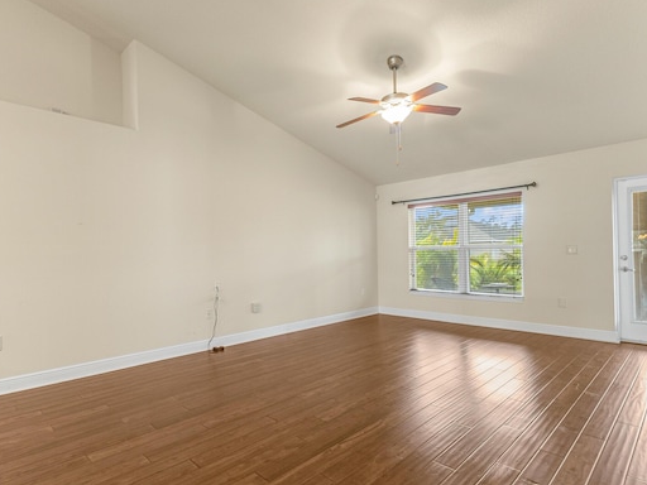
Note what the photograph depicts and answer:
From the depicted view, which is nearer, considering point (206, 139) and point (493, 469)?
point (493, 469)

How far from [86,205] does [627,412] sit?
477cm

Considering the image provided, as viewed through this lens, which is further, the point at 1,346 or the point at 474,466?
the point at 1,346

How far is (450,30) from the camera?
3035 millimetres

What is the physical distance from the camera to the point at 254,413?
2.43 m

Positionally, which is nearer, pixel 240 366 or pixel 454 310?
pixel 240 366

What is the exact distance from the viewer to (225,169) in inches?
172

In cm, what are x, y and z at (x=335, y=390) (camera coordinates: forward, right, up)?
(285, 9, -124)

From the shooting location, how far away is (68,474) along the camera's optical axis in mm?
1717

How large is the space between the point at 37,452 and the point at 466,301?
5361 millimetres

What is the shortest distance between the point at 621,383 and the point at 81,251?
5.00 m

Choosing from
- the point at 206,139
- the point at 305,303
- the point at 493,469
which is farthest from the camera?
the point at 305,303

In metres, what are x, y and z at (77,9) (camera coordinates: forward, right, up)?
(3.36, -2.45, 2.31)

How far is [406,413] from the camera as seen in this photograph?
2.44 meters

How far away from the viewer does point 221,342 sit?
420 cm

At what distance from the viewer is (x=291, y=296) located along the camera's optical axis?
5073 mm

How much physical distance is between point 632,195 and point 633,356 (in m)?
1.94

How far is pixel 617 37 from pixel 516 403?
9.73 feet

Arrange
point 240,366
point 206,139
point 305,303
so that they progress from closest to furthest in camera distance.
point 240,366 → point 206,139 → point 305,303

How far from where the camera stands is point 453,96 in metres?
3.88

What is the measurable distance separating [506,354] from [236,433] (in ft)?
10.2

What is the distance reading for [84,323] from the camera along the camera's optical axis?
126 inches

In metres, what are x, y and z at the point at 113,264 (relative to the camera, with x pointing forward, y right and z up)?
(3.41, -2.16, -0.23)
